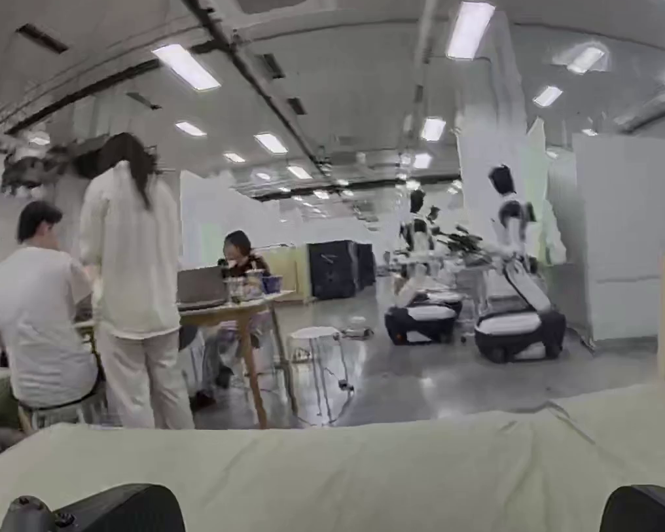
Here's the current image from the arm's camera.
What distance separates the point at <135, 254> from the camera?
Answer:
about 136 cm
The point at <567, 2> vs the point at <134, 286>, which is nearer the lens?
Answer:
the point at <134, 286>
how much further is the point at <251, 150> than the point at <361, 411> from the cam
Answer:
about 583 cm
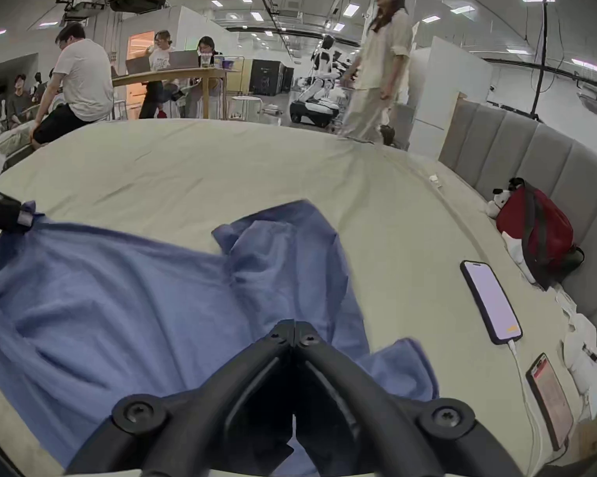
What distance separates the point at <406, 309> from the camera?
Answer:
about 24 cm
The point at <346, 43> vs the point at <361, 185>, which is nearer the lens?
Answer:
the point at <361, 185>
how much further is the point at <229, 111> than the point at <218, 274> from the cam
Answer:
about 221 cm
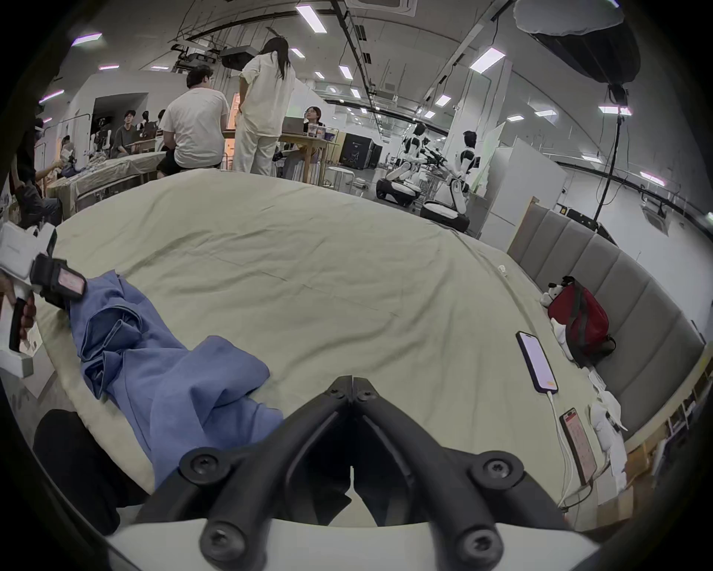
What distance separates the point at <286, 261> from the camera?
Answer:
about 38 cm
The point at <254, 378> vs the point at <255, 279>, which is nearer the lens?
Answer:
the point at <254, 378>
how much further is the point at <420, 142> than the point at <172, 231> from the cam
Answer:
about 254 cm
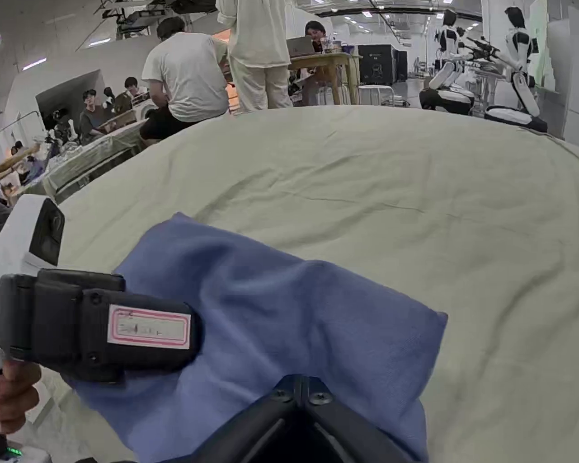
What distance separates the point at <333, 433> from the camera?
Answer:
about 6 cm
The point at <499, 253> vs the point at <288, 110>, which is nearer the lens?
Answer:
the point at <499, 253>
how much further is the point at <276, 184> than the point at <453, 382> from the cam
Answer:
about 26 cm
